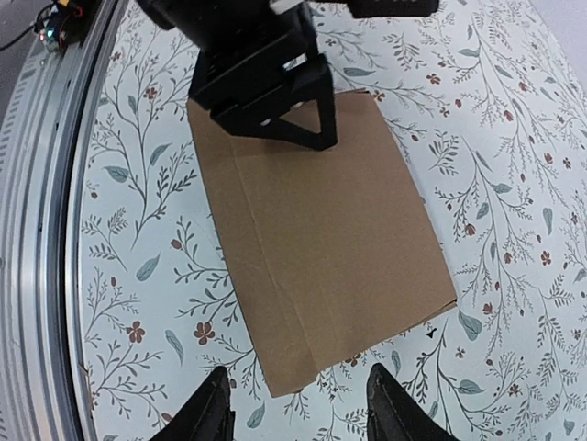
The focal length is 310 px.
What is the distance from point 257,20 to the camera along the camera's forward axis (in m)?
0.13

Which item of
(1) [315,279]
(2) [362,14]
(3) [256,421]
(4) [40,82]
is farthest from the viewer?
(4) [40,82]

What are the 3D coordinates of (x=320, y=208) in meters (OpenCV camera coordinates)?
(0.017, -0.007, 0.213)

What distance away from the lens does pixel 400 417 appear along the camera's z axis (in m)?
0.06

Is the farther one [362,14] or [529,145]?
[529,145]

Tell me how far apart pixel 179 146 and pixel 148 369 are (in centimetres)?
20.3

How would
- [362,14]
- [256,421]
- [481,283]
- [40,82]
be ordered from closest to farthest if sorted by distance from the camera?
[362,14] → [256,421] → [481,283] → [40,82]

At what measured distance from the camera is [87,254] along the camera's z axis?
0.25 m

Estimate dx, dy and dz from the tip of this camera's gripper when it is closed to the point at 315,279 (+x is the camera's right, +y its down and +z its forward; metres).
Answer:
(0.012, -0.013, 0.107)

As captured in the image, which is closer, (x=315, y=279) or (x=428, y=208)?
(x=315, y=279)

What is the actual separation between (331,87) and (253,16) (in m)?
0.05

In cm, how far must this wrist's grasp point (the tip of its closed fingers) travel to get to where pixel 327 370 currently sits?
15.9

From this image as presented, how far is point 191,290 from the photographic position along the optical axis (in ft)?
0.80

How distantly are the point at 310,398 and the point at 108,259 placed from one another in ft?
0.70

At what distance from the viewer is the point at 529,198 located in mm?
277

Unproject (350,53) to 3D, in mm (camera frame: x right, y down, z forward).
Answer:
(62, -182, 310)

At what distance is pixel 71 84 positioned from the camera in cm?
29.4

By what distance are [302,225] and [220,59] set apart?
0.379 ft

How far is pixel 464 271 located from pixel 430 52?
25.6 cm

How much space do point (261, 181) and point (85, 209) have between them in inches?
7.38

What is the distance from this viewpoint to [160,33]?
1.027 ft

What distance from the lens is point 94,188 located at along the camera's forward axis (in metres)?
0.26

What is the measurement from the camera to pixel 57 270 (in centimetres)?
25.1

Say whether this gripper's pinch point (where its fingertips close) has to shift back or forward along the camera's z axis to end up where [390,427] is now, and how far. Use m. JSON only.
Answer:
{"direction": "back", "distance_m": 0.024}

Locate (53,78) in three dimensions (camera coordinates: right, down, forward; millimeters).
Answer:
(-315, -183, 296)

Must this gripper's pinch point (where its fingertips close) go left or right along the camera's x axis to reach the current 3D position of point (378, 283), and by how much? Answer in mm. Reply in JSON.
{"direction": "right", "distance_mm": 56}

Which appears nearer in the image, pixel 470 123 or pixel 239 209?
pixel 239 209
